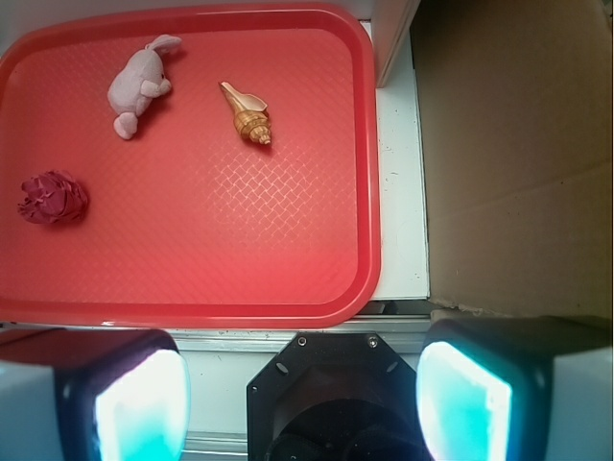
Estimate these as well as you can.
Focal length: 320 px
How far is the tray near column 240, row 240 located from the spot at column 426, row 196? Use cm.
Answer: 18.3 cm
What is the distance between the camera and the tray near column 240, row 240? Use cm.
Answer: 30.1 cm
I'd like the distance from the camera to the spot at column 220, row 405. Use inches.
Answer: 11.4 in
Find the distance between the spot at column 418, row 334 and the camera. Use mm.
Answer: 292 mm
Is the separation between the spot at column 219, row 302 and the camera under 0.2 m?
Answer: no
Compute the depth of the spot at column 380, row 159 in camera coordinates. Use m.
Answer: 0.307 m
